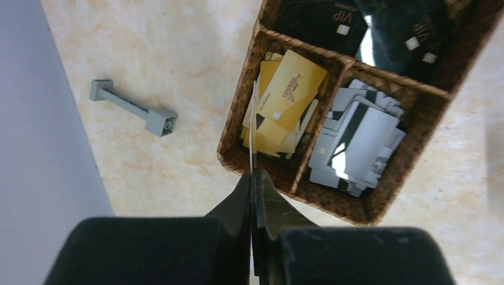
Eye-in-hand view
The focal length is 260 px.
Hey, how wide's the card seen at 291,91 (cm)? -> Looks like 5.4 centimeters.
Work out how long the card seen at 291,91 is. Answer in cm. -> 10.7 centimeters end to end.
Which object lies further away from the lens, the basket or the card seen at 291,91? -> The card, I'd say.
Give the 3D distance separating the card seen at 291,91 and the basket seen at 422,115. Answer in cm. -> That's roughly 14.2 centimeters.
